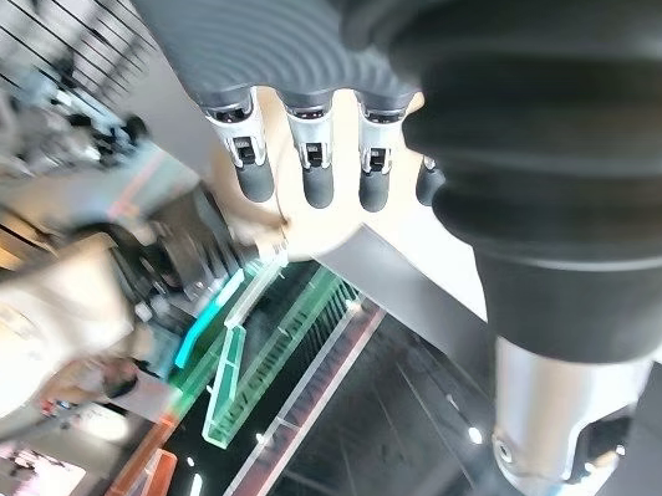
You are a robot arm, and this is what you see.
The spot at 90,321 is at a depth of 22 centimetres.
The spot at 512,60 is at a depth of 5 centimetres.
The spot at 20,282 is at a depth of 21 centimetres.
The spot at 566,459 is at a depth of 11 centimetres.
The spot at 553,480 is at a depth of 12 centimetres.
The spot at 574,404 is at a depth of 9 centimetres.
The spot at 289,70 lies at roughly 8 centimetres from the camera.
